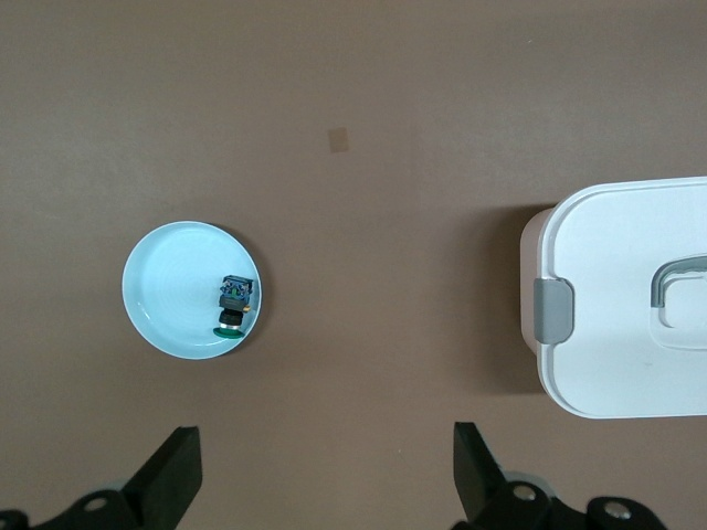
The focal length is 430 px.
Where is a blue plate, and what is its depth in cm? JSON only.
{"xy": [167, 289], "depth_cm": 58.0}
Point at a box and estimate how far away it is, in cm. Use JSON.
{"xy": [624, 299], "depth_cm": 41.6}
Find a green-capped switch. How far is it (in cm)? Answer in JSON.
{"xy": [233, 304], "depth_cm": 55.0}
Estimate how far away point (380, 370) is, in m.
0.590
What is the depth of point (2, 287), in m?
0.588
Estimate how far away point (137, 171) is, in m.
0.561
